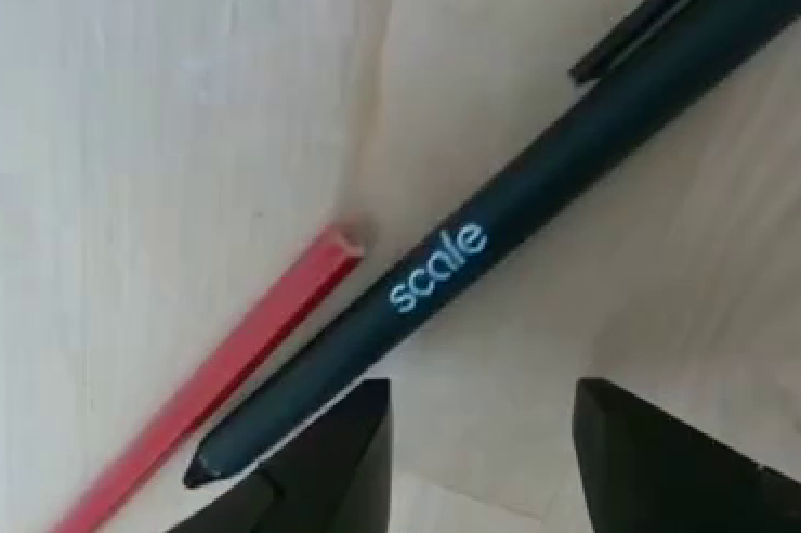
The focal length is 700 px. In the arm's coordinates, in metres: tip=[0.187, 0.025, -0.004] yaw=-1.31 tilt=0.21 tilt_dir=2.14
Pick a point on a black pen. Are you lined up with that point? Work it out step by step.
Black pen: pixel (483, 241)
Spot straight below the gripper: (501, 363)
Gap right in the picture ≈ -0.002 m
Gap up in the picture ≈ 0.026 m
Picture right, in the arm's axes = (cos(yaw), sin(yaw)) = (cos(-1.31), sin(-1.31)) = (0.258, -0.966)
Picture up, in the arm's axes = (-sin(yaw), cos(yaw)) = (0.966, 0.258)
Move = gap right × picture right + gap up × picture up = -0.002 × (0.258, -0.966) + 0.026 × (0.966, 0.258) = (0.025, 0.009) m
Target = tip + move = (0.187, 0.025) + (0.025, 0.009) = (0.212, 0.034) m
Distance to move = √(0.025² + 0.009²) = 0.027 m
Lined up (within 0.02 m)? 0.027 ≥ 0.02, so no
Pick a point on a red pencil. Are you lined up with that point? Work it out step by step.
Red pencil: pixel (206, 395)
Spot straight below the gripper: (501, 363)
Gap right in the picture ≈ -0.060 m
Gap up in the picture ≈ -0.014 m
Picture right, in the arm's axes = (cos(yaw), sin(yaw)) = (cos(-1.31), sin(-1.31)) = (0.258, -0.966)
Picture up, in the arm's axes = (-sin(yaw), cos(yaw)) = (0.966, 0.258)
Move = gap right × picture right + gap up × picture up = -0.060 × (0.258, -0.966) + (-0.014) × (0.966, 0.258) = (-0.029, 0.054) m
Target = tip + move = (0.187, 0.025) + (-0.029, 0.054) = (0.158, 0.079) m
Distance to move = √((-0.029)² + 0.054²) = 0.061 m
Lined up (within 0.02 m)? 0.061 ≥ 0.02, so no
